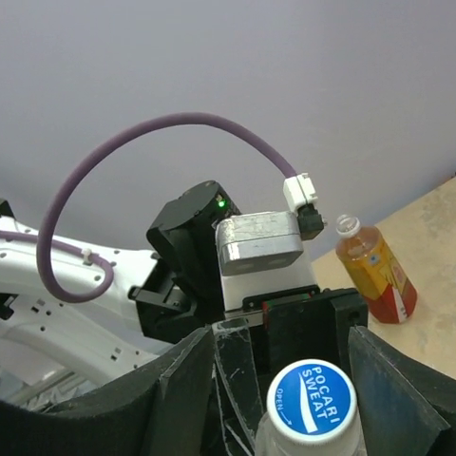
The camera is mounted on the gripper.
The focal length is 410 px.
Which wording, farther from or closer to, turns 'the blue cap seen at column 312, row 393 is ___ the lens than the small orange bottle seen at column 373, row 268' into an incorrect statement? farther from
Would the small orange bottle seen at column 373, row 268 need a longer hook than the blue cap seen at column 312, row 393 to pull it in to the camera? yes
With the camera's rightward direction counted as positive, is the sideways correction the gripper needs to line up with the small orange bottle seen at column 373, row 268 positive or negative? positive
